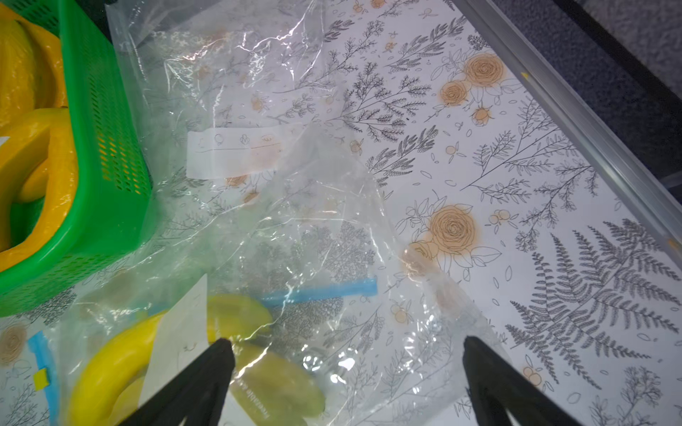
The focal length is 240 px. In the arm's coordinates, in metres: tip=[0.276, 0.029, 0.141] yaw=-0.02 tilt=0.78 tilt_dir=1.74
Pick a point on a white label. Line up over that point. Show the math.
White label: pixel (226, 151)
Where the gripper would land: (371, 319)
Error right in the image ≈ -0.173 m
Error up in the image ≈ 0.174 m
Image right, in the arm's axes = (cos(yaw), sin(yaw)) = (cos(-0.02), sin(-0.02)) = (1.000, -0.020)
Image up, in the arm's axes = (-sin(yaw), cos(yaw)) = (0.020, 1.000)
Move = error right × image right + error up × image up = -0.173 × (1.000, -0.020) + 0.174 × (0.020, 1.000) = (-0.170, 0.177) m
New position = tip + move = (0.276, 0.029) + (-0.170, 0.177) = (0.106, 0.206) m
Length of the move = √((-0.170)² + 0.177²) = 0.245 m
Already lined up (within 0.02 m)? 0.245 ≥ 0.02, so no
